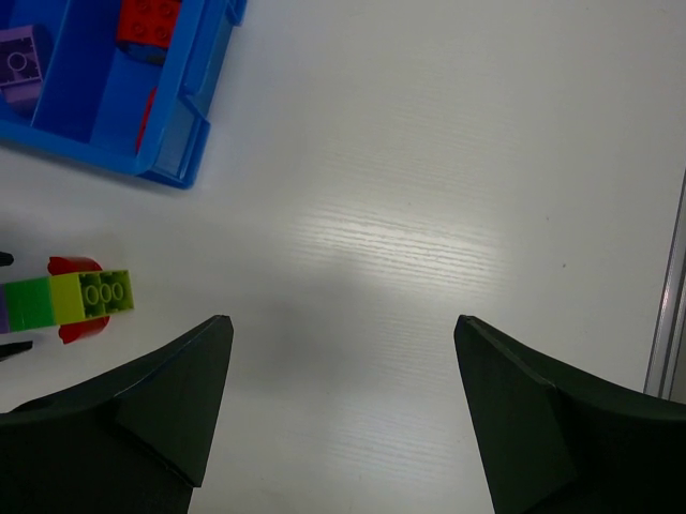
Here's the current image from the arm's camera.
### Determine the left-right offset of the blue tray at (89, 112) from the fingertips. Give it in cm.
left by 18.9 cm

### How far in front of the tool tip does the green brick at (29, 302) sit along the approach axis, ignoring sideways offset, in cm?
7.4 cm

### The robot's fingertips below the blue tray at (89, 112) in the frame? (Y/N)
Y

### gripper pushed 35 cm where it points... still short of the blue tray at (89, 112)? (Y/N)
N

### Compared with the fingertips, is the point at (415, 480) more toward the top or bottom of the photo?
bottom

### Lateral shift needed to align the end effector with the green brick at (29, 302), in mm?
left by 199 mm

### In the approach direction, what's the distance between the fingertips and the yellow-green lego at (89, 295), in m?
0.089 m

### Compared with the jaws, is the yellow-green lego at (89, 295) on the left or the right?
left

